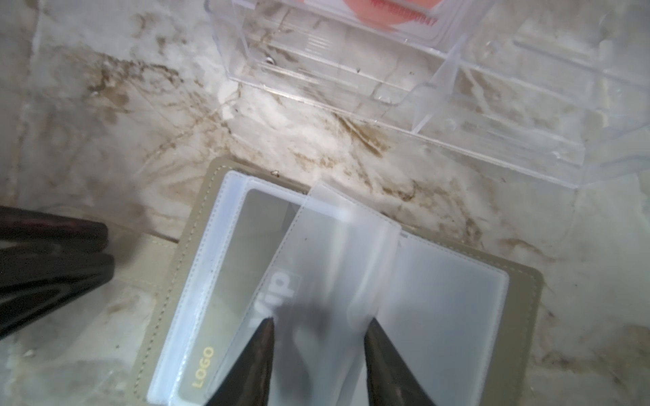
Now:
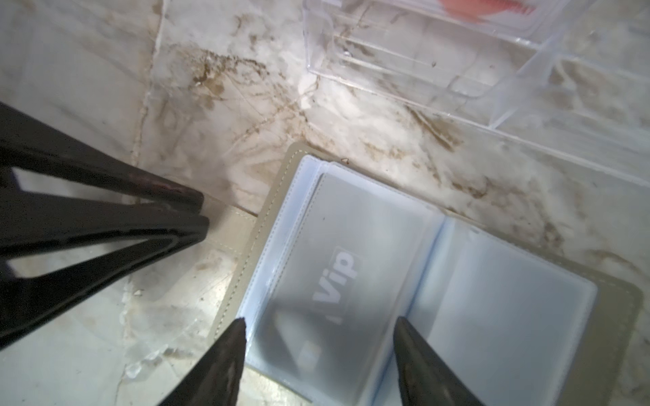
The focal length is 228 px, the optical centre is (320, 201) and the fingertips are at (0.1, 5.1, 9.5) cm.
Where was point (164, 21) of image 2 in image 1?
[43, 17]
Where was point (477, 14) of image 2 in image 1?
[388, 23]
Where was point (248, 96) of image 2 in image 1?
[160, 107]
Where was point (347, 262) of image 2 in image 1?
[282, 282]
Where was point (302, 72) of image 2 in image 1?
[222, 79]
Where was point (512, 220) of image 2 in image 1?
[438, 219]
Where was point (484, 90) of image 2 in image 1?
[404, 96]
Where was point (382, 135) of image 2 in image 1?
[312, 144]
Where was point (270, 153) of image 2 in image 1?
[190, 170]
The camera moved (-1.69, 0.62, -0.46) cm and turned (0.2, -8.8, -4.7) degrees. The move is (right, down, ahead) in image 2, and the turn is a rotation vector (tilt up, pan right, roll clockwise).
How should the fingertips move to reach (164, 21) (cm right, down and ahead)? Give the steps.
Match in image 1: (43, 17)
Lens distortion: small
Without the rotation = (43, 17) rotated by (-0.2, 8.8, 4.7) degrees = (130, 27)
Disparity in x = 130 - 164 = -34 px
Pixels from centre = 130 - 320 = -190 px
Depth = (focal length * move right - pixels from centre * move ahead) / disparity = (228 * (-1.69) - (-190) * (-0.46)) / (-34) = (-385.32 - 87.4) / (-34) = -472.72 / (-34) = 13.9 cm
Right of the camera: about -9.5 cm
Down from the camera: about -10.3 cm
From the fingertips = (right, down, depth) - fingertips = (-9.5, -10.3, 13.9) - (0.1, 5.1, 9.5) = (-9.6, -15.4, 4.4) cm
Is that point where the fingertips would close? no
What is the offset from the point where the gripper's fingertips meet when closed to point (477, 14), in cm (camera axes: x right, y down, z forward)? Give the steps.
Match in image 1: (388, 23)
Lens distortion: small, but non-square pixels can throw off triangulation
Depth: about 9.2 cm
Right of the camera: about 6.4 cm
Down from the camera: about -7.1 cm
From the fingertips = (right, down, depth) - fingertips = (6.4, -7.1, 9.2) - (0.1, 5.1, 9.5) = (6.3, -12.2, -0.3) cm
Is that point where the fingertips would close? no
